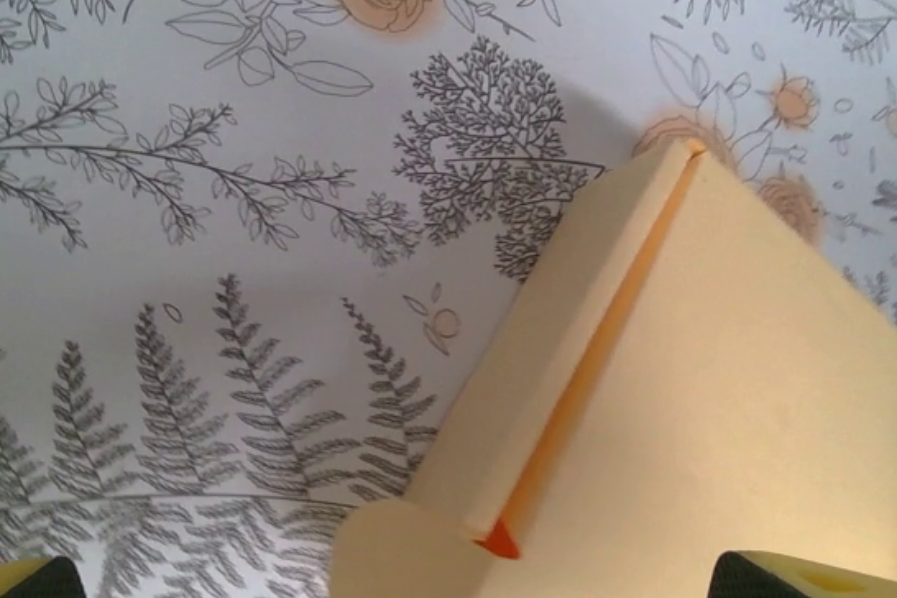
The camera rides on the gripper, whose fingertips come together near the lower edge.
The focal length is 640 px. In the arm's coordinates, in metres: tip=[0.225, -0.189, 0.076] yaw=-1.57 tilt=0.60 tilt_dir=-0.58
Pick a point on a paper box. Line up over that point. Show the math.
Paper box: pixel (680, 400)
Going straight down, the gripper lands at: (298, 503)
Offset right in the image ≈ 0.074 m
Offset up in the image ≈ 0.025 m
Image right, in the arm's axes = (cos(yaw), sin(yaw)) = (cos(-1.57), sin(-1.57)) = (0.001, -1.000)
Image up, in the arm's axes = (-sin(yaw), cos(yaw)) = (1.000, 0.001)
Move = offset right × image right + offset up × image up = 0.074 × (0.001, -1.000) + 0.025 × (1.000, 0.001) = (0.025, -0.074) m
Goal = tip + move = (0.225, -0.189) + (0.025, -0.074) = (0.250, -0.263) m
Length of the move = √(0.025² + (-0.074)²) = 0.078 m
Lined up before moving (within 0.02 m)? 0.078 ≥ 0.02, so no
